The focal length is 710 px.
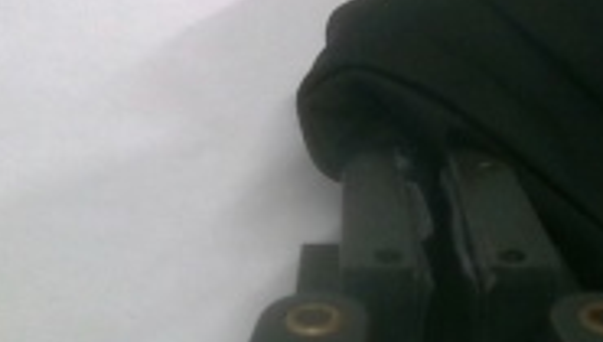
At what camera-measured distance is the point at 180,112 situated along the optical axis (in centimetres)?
12.9

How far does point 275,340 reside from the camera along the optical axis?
69mm

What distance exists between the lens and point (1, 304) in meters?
0.113

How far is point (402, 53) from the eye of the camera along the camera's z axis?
119 mm

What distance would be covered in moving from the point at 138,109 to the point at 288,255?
3.7 centimetres

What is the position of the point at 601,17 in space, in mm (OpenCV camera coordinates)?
(68, -35, 156)

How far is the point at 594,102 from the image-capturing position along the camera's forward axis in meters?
0.145

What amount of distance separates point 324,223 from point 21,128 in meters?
0.053

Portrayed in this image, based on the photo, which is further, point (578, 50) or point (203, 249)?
point (578, 50)

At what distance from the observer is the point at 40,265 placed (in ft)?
0.382

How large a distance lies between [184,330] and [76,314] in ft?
0.056

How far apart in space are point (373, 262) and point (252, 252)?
5.0 centimetres

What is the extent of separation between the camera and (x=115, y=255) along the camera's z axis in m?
0.120

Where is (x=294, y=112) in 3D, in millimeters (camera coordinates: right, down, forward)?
(-1, -11, 131)

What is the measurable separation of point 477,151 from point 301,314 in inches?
1.95

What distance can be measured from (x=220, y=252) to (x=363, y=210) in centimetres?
4.2

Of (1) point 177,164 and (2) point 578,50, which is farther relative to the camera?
(2) point 578,50

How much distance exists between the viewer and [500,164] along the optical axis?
0.100 m

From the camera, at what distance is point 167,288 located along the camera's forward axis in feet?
0.395

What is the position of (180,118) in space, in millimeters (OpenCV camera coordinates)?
(-21, -9, 128)
